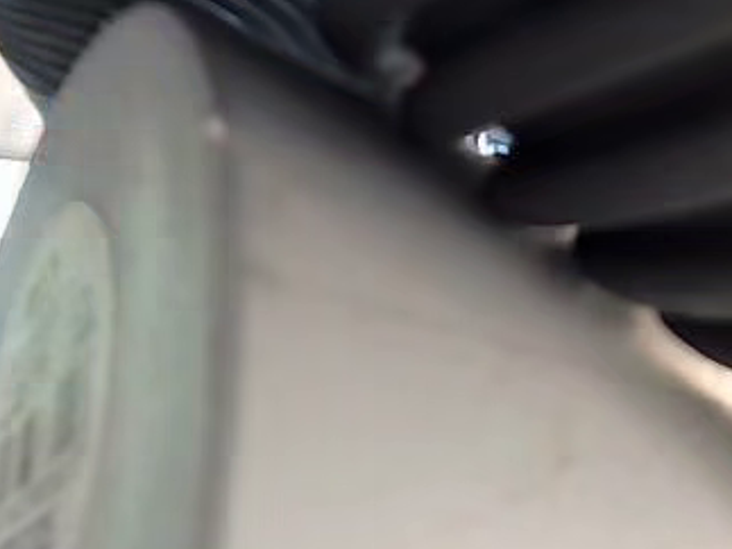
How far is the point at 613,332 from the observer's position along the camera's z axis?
6.6cm

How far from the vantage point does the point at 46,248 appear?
7.4 centimetres

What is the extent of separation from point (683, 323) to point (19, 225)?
75 millimetres

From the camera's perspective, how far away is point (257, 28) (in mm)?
70

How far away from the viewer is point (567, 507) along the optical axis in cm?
5.9

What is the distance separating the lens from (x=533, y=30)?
56 mm

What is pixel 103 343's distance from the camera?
6.3 cm

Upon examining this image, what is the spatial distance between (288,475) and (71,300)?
32 millimetres

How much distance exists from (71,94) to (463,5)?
44 millimetres

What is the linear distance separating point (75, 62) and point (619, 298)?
0.203ft

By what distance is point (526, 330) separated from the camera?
61mm

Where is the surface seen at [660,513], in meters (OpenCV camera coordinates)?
(0.028, 0.023, 0.063)

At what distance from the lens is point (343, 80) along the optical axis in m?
0.066

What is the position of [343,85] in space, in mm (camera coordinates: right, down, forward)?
(-2, -18, 65)

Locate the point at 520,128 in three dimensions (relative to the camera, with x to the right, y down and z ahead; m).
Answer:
(0.014, -0.013, 0.063)

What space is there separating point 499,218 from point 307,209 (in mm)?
20

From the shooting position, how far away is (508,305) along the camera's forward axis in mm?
61

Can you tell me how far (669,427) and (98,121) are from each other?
0.064 m
